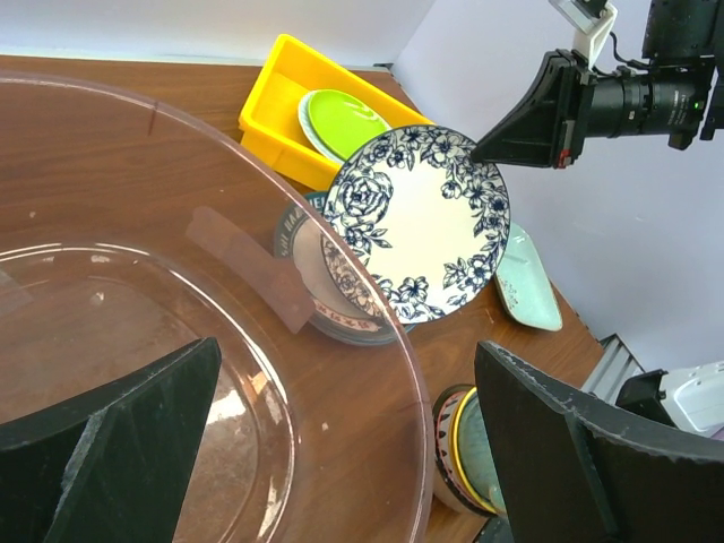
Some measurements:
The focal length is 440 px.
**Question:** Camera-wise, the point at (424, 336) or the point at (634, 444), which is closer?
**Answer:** Of the two, the point at (424, 336) and the point at (634, 444), the one nearest the camera is the point at (634, 444).

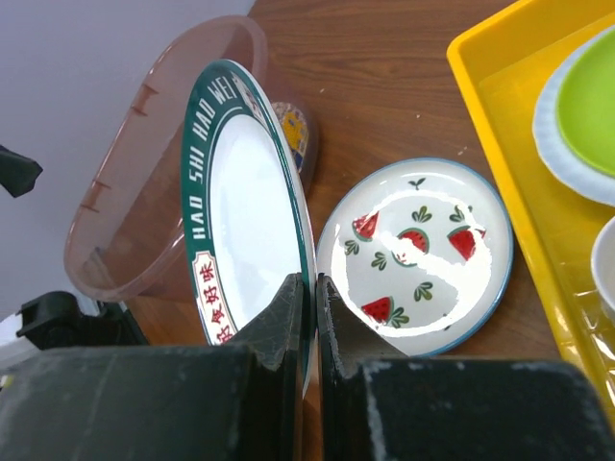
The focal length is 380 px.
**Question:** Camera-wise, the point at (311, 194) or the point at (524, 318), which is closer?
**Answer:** Of the two, the point at (311, 194) and the point at (524, 318), the one nearest the camera is the point at (524, 318).

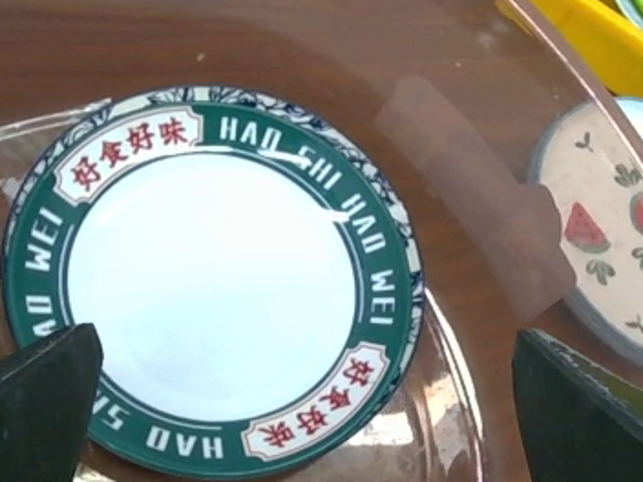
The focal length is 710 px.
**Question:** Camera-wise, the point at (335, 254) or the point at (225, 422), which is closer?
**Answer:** Of the two, the point at (335, 254) and the point at (225, 422), the one nearest the camera is the point at (225, 422).

